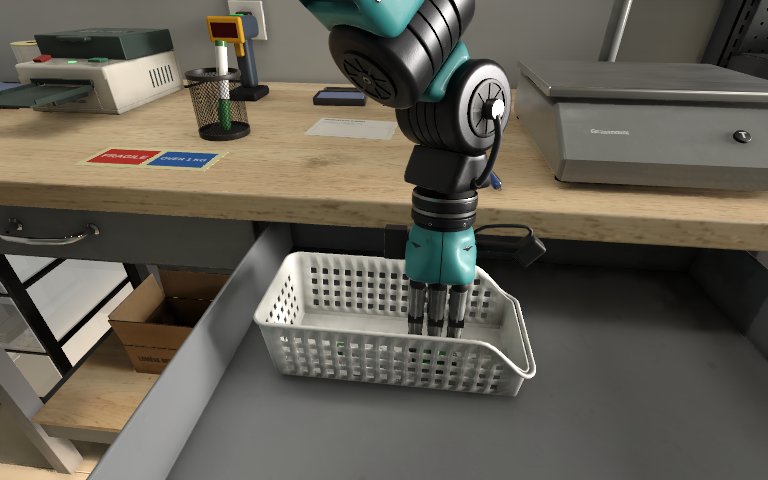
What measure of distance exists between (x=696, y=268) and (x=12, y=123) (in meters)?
1.163

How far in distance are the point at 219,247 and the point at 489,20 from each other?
0.780m

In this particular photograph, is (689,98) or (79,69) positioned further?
(79,69)

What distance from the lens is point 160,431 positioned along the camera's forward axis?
337 millimetres

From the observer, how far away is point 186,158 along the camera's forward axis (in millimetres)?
573

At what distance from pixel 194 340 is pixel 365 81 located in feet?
0.938

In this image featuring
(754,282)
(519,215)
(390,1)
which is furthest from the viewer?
(754,282)

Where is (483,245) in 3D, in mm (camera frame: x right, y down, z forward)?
(92, 5, 366)

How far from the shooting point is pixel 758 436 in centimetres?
38.4

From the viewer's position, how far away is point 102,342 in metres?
1.162

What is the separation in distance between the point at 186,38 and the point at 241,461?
3.384ft

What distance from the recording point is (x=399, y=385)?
43.0 centimetres

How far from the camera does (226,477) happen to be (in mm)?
349

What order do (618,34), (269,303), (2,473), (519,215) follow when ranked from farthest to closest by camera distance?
(2,473)
(618,34)
(519,215)
(269,303)

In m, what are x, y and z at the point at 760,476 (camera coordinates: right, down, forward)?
(0.333, 0.209, 0.352)

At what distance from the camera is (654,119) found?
491 millimetres

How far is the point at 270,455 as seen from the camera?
36.5cm

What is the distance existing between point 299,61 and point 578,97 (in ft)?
2.395

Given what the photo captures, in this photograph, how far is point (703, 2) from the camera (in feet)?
2.808

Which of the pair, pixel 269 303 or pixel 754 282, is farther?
pixel 754 282

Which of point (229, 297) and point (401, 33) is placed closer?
point (401, 33)

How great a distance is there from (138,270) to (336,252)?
3.309 feet

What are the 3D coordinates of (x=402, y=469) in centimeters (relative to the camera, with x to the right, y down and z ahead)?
(1.7, 20.5, 35.5)
